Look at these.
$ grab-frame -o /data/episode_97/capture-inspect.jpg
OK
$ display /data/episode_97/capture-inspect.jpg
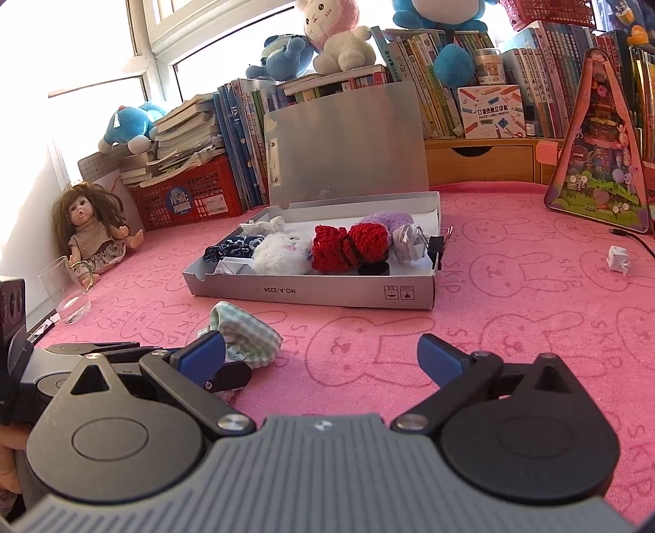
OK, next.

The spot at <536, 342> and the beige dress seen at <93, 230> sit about 31.8 inches from each other.
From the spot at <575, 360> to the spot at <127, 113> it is 36.2 inches.
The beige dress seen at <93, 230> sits 22.1 inches from the camera.
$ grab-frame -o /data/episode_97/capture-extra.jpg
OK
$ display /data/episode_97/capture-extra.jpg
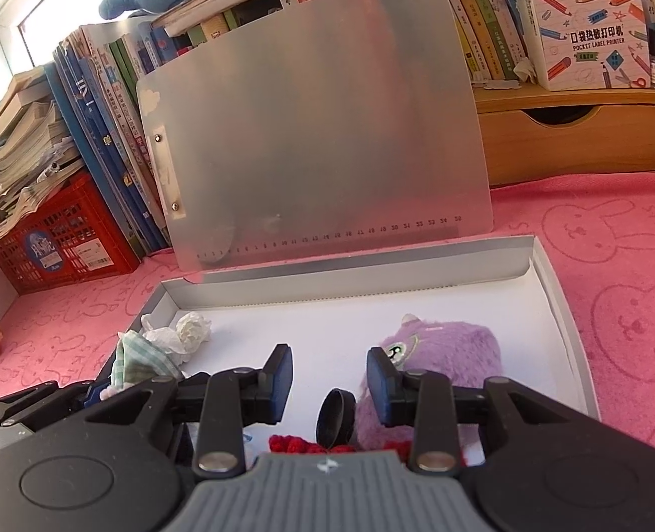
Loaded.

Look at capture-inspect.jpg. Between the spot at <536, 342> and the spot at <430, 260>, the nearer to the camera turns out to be the spot at <536, 342>.
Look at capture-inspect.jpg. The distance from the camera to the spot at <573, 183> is 12.3 inches.
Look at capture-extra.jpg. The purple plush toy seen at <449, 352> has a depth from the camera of 6.3 inches.
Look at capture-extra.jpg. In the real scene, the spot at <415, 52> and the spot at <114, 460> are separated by 11.7 inches, point to point.
